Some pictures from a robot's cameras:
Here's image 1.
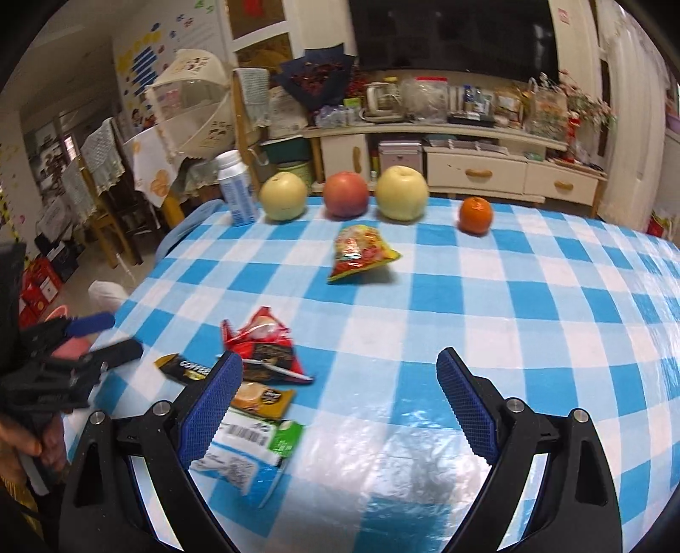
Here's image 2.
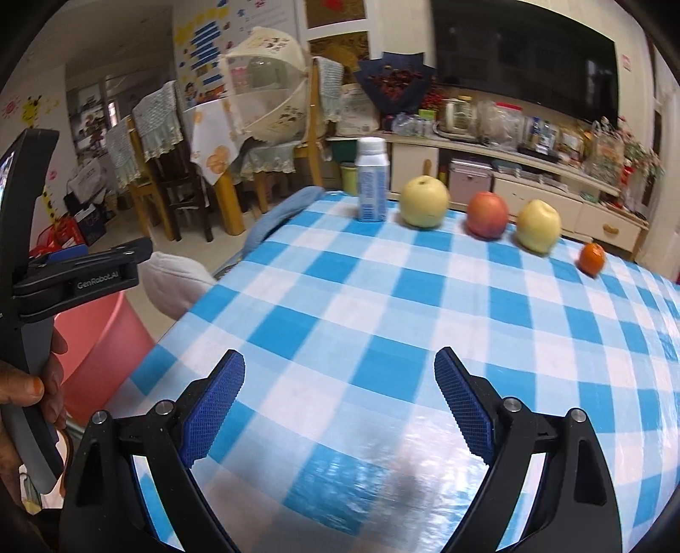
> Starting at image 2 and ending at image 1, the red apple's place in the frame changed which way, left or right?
left
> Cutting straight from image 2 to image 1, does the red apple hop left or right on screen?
left
